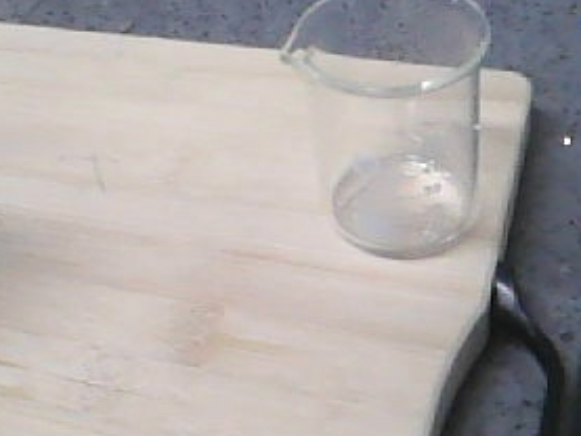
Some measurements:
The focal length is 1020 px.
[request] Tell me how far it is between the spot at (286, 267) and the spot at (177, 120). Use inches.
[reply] 3.0in.
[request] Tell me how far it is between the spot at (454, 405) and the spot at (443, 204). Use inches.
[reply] 2.0in.
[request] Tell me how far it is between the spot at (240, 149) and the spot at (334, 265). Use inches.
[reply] 2.3in.
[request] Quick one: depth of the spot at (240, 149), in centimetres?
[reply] 32.2cm.
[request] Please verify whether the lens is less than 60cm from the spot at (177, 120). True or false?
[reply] True.
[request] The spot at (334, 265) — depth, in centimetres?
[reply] 28.4cm.
